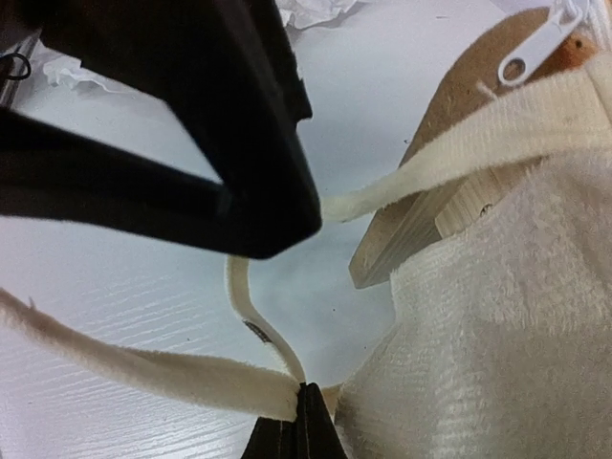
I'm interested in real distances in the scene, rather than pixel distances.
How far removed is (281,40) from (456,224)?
0.076 m

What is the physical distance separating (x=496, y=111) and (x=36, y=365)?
22.9 cm

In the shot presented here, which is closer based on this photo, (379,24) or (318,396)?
(318,396)

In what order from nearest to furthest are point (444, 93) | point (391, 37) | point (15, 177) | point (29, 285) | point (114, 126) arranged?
point (15, 177), point (444, 93), point (29, 285), point (114, 126), point (391, 37)

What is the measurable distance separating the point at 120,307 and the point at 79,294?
3.0 centimetres

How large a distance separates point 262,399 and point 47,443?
0.159m

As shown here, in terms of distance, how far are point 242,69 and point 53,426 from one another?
0.203m

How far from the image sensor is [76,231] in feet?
0.583

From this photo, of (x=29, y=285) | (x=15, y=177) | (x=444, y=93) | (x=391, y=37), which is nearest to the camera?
(x=15, y=177)

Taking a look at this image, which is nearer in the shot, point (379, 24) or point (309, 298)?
point (309, 298)

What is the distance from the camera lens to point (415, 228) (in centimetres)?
11.1

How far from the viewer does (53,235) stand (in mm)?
175

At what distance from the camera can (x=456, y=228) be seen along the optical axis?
98mm

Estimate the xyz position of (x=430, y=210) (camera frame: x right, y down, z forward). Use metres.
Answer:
(0.043, -0.006, 0.102)

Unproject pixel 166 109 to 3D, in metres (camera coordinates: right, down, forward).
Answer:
(-0.103, -0.093, 0.229)

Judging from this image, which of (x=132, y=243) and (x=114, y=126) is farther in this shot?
(x=114, y=126)

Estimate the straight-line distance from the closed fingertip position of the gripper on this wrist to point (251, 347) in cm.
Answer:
6.7

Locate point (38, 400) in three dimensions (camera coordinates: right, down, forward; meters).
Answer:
(-0.149, 0.097, 0.129)

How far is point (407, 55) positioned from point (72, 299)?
1.128ft

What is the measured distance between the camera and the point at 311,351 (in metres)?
0.157

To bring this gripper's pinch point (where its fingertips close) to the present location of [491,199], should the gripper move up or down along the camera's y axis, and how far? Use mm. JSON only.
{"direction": "up", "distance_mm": 61}

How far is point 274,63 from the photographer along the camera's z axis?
0.076m

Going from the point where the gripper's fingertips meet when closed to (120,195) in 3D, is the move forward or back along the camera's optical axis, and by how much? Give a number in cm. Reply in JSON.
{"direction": "back", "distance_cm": 4.7}

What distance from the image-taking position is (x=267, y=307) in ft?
0.544

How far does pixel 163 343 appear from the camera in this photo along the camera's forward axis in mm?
153

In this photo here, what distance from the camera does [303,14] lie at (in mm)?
271

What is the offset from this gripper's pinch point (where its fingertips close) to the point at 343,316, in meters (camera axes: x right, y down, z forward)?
(0.024, -0.007, 0.073)
